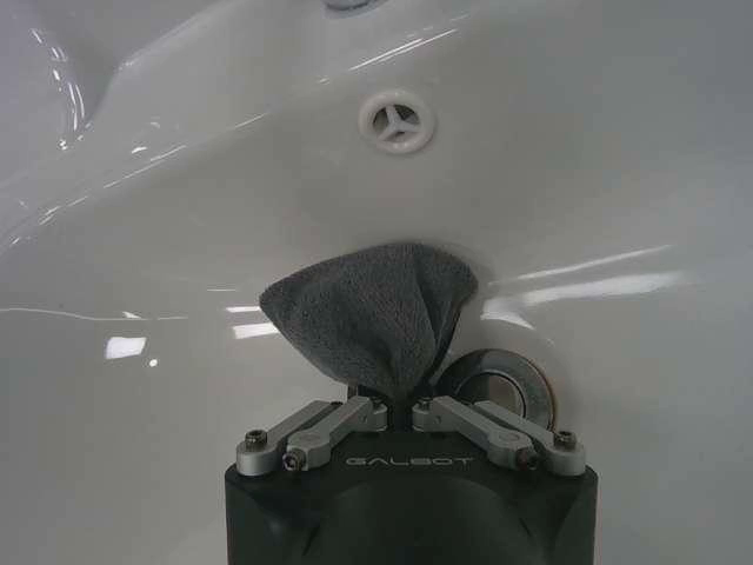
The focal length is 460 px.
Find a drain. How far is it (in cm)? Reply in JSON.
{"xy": [395, 120], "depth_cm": 17.9}
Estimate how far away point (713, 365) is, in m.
0.192
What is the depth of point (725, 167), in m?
0.169
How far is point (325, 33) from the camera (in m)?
0.185
